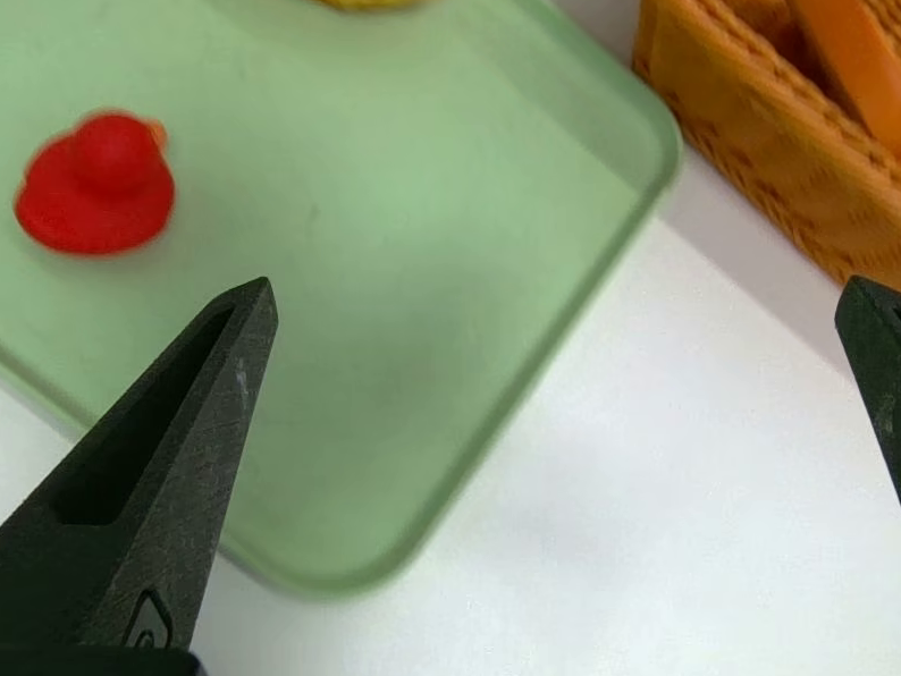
Prompt: Tell me the width of the red duck near (95, 184) in the real world.
(a) 4.8 centimeters
(b) 3.1 centimeters
(c) 7.5 centimeters
(d) 2.0 centimeters
Response: a

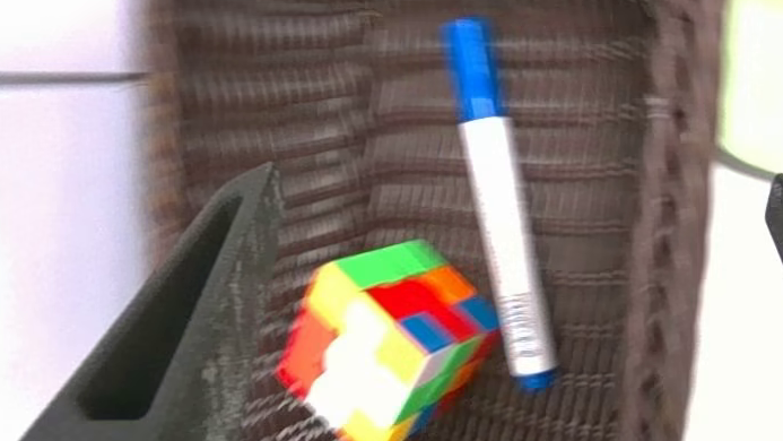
Prompt: Tell me the width of the multicoloured plastic puzzle cube near (385, 345) in the real world.
(a) 8.3 centimeters
(b) 36.9 centimeters
(c) 22.4 centimeters
(d) 13.6 centimeters
Response: a

